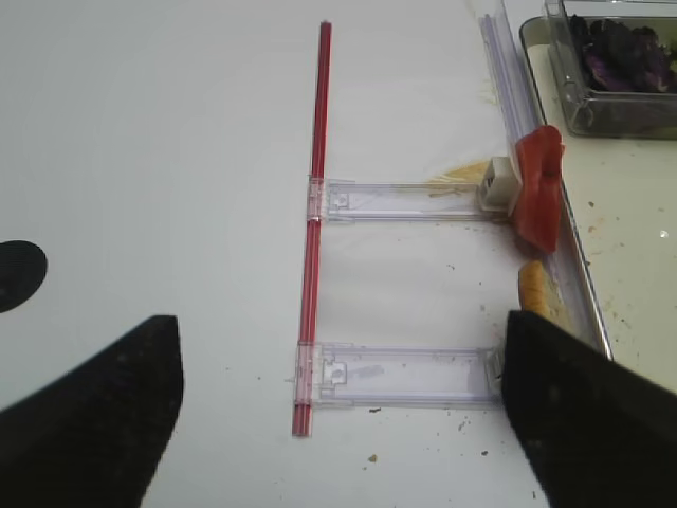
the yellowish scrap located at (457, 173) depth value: 42.0 centimeters
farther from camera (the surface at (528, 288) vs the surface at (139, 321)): The surface at (139, 321)
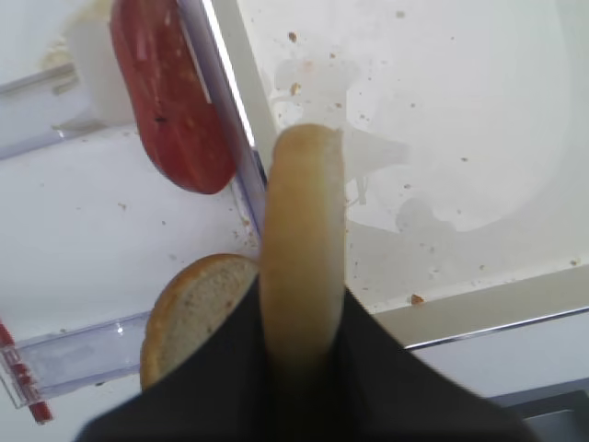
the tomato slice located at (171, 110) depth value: 16.7 centimeters
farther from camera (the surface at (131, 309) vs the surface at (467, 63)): The surface at (131, 309)
